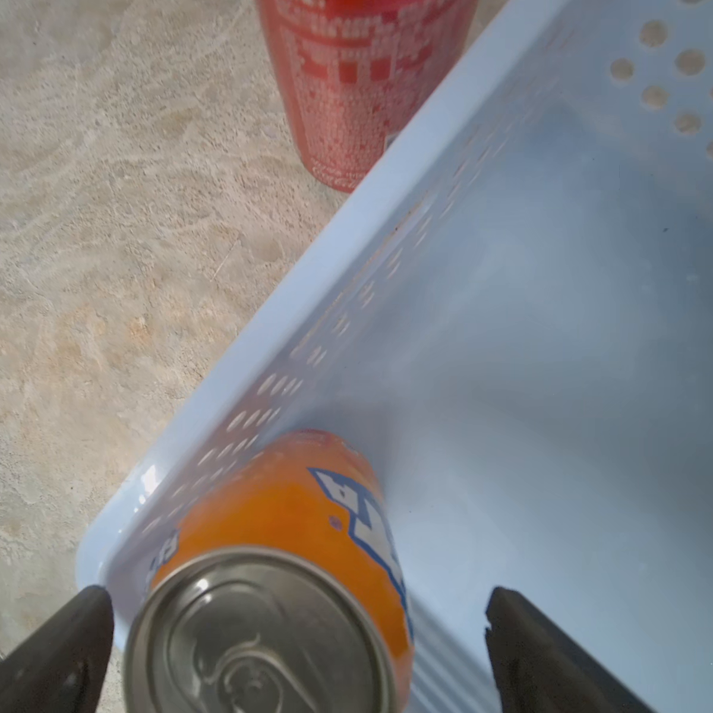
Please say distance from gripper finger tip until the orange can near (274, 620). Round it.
0.02 meters

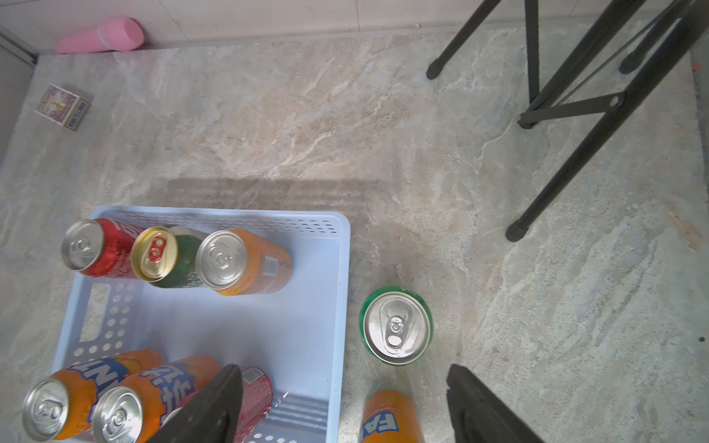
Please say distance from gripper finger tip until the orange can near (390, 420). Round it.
0.18 meters

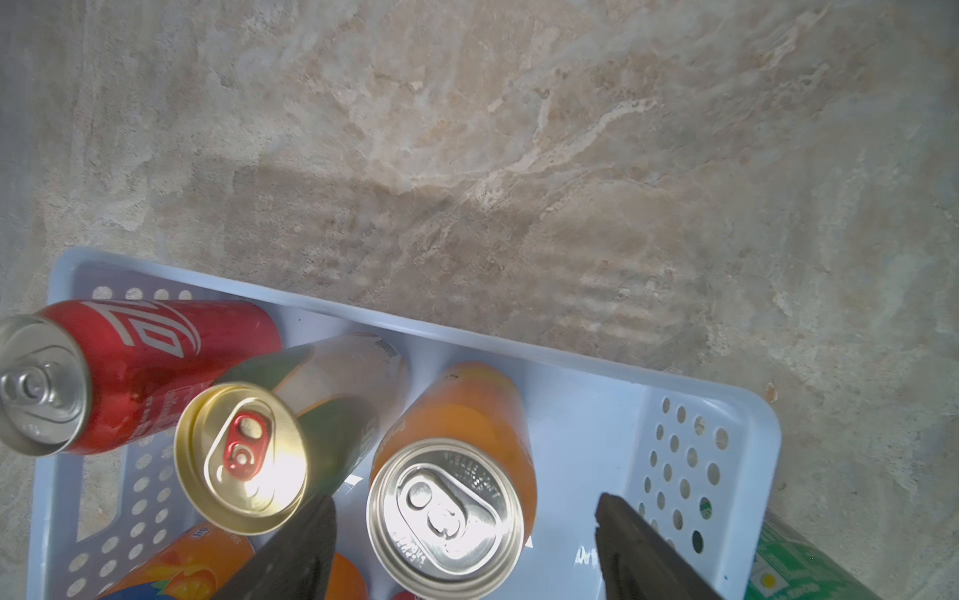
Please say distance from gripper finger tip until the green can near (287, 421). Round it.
0.07 meters

